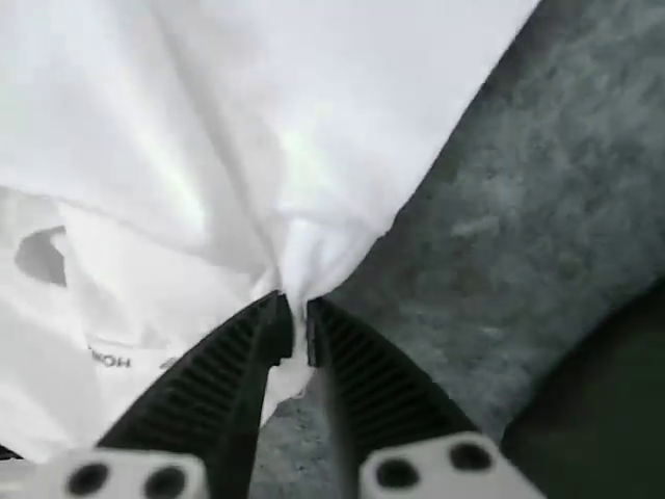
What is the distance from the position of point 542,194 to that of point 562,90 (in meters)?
0.028

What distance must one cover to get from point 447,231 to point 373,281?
0.096 ft

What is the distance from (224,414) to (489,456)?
46mm

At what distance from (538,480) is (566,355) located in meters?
0.041

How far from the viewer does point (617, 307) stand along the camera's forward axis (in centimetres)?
14.7

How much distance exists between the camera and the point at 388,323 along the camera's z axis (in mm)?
163

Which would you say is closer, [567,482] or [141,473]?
[141,473]

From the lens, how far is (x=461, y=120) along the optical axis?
125 millimetres

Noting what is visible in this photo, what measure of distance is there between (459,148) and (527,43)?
2.9 centimetres

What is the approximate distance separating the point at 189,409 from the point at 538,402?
0.115 m

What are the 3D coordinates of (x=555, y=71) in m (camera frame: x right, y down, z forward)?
(0.056, -0.042, 0.117)

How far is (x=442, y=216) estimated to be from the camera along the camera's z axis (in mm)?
140

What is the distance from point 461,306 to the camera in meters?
0.154

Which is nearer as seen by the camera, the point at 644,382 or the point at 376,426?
the point at 376,426

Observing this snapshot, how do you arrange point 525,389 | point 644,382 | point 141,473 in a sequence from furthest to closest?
point 525,389
point 644,382
point 141,473

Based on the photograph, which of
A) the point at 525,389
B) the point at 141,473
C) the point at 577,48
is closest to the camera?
the point at 141,473

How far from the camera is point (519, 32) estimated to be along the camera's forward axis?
11.3 cm

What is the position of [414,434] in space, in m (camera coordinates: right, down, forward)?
(0.015, 0.034, 0.083)

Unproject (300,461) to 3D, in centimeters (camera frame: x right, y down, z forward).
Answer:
(-1.2, 9.7, 21.0)

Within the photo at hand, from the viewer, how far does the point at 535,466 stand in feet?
0.462

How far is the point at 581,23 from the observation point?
0.362ft

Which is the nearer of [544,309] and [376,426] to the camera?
[376,426]

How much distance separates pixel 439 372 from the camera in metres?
0.171
